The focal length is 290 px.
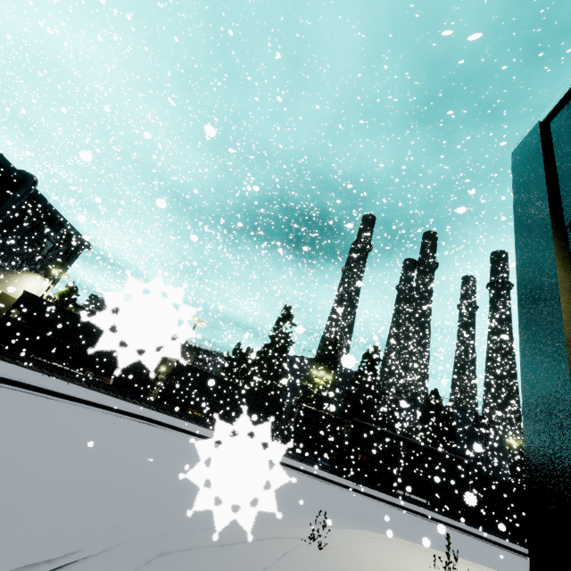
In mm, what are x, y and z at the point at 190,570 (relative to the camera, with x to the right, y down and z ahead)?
(-917, 2750, 2754)

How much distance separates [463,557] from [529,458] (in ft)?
39.0

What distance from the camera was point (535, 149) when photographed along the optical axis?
16.5 ft

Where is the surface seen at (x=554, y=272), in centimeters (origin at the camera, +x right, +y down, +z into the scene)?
(354, -17, 376)

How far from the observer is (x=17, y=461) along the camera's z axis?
4.40 m

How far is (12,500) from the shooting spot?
3.31m

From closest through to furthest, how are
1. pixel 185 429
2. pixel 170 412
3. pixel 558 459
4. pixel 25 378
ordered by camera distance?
pixel 558 459, pixel 25 378, pixel 185 429, pixel 170 412

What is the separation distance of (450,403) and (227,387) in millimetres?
21744

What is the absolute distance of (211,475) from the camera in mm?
369

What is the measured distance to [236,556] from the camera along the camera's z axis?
3379mm

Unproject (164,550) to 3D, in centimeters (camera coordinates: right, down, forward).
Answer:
(-121, 265, 286)

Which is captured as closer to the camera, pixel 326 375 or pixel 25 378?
pixel 25 378

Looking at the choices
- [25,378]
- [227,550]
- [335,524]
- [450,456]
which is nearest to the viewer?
[227,550]

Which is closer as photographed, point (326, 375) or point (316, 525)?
point (316, 525)

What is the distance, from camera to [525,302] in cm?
412

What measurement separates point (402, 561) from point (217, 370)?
154 feet

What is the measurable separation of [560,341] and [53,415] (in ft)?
38.3

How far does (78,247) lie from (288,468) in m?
40.4

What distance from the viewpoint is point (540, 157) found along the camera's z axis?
4828mm

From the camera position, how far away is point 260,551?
3.75m

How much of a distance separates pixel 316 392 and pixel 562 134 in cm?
3543

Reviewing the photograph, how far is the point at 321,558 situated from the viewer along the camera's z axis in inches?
171

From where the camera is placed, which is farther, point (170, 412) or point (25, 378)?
point (170, 412)
